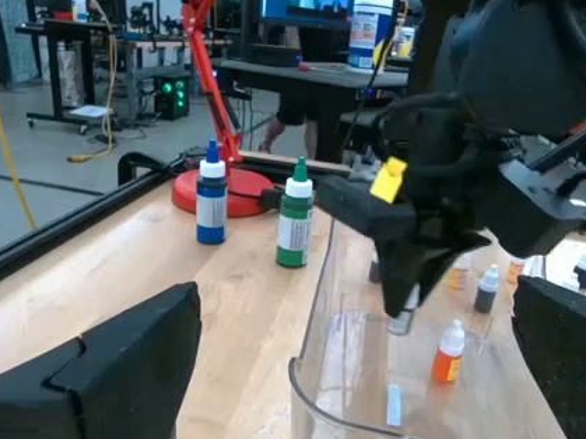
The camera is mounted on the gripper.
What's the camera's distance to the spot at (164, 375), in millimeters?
The spot at (164, 375) sits about 87 mm away.
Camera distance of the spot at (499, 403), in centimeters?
The depth is 32.6 cm.
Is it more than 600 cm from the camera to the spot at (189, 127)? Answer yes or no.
No
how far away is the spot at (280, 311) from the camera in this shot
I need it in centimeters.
Somewhere near 41.0 cm.
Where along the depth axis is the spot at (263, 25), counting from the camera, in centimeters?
Approximately 118.7 cm.
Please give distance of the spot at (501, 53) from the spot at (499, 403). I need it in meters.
I get 0.257 m.
